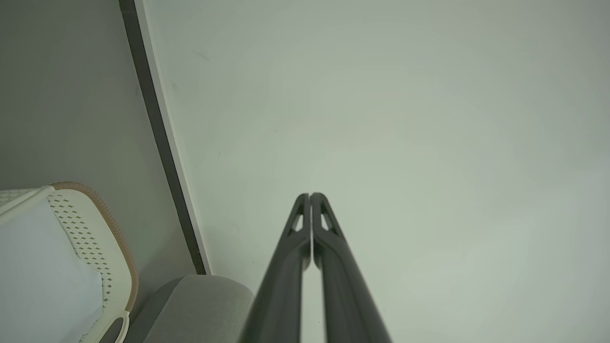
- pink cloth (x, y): Can't see any pink cloth.
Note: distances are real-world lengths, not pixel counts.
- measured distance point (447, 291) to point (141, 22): 1.425 m.
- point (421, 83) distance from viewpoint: 0.619 m.
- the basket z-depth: 0.410 m.
